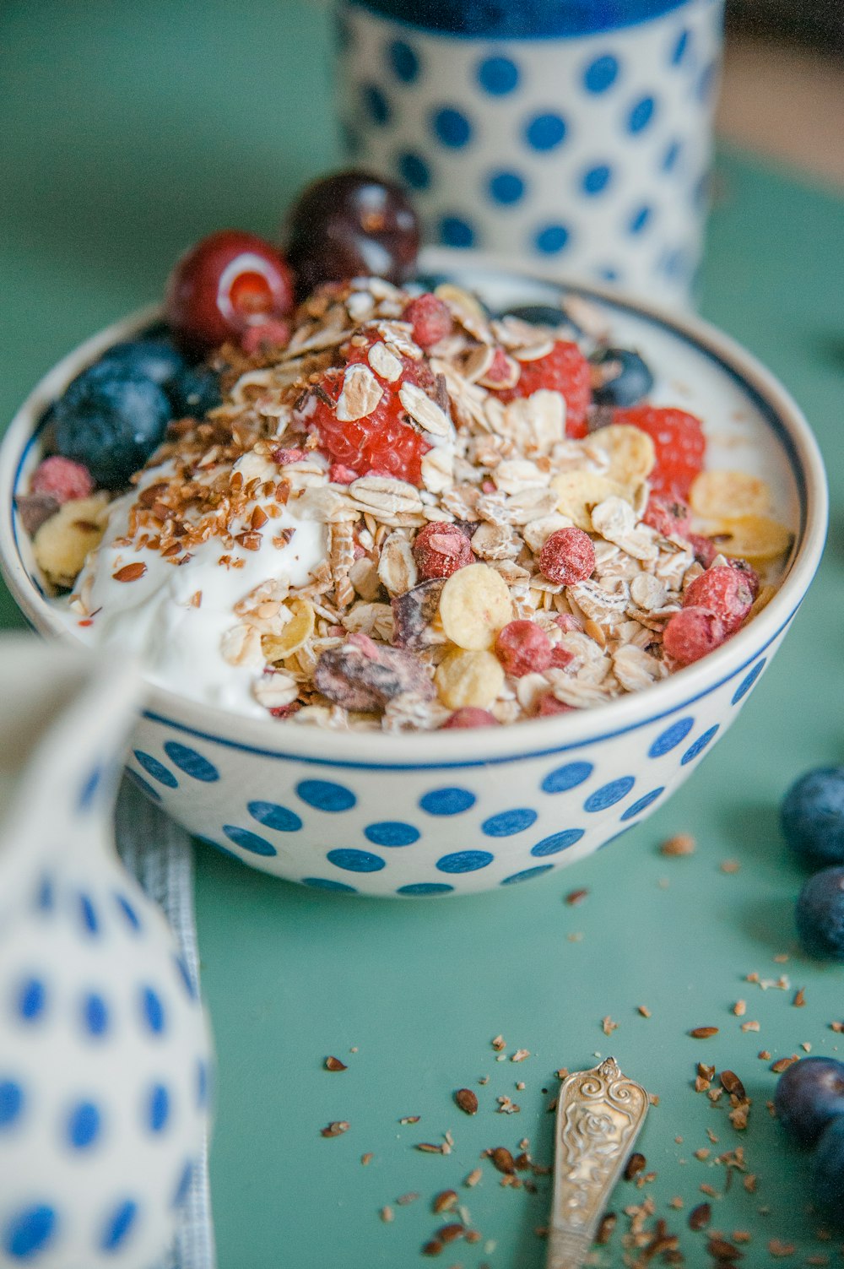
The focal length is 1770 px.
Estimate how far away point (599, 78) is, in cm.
33.4
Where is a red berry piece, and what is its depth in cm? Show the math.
Location: (365, 431)
Edge pixels: (307, 396), (420, 466)
Size in pixels = sqrt((420 - 307)^2 + (466 - 396)^2) = 133 px
Physical size ≈ 2.0 cm
Depth = focal length * physical size / size in pixels = 1770 * 2.0 / 133 = 26.6 cm
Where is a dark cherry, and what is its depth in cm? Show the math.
Location: (350, 231)
Edge pixels: (287, 241), (416, 221)
Size in pixels = sqrt((416 - 287)^2 + (241 - 221)^2) = 131 px
Physical size ≈ 2.4 cm
Depth = focal length * physical size / size in pixels = 1770 * 2.4 / 131 = 32.4 cm
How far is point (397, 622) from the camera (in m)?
0.256
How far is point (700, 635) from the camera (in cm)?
25.3
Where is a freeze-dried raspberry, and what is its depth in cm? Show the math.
Location: (559, 380)
Edge pixels: (533, 360), (587, 410)
Size in pixels = sqrt((587 - 533)^2 + (410 - 360)^2) = 74 px
Physical size ≈ 1.2 cm
Depth = focal length * physical size / size in pixels = 1770 * 1.2 / 74 = 28.7 cm
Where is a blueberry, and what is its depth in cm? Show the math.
Location: (110, 421)
Edge pixels: (89, 469), (135, 372)
Size in pixels = sqrt((135 - 89)^2 + (469 - 372)^2) = 107 px
Physical size ≈ 1.8 cm
Depth = focal length * physical size / size in pixels = 1770 * 1.8 / 107 = 29.8 cm
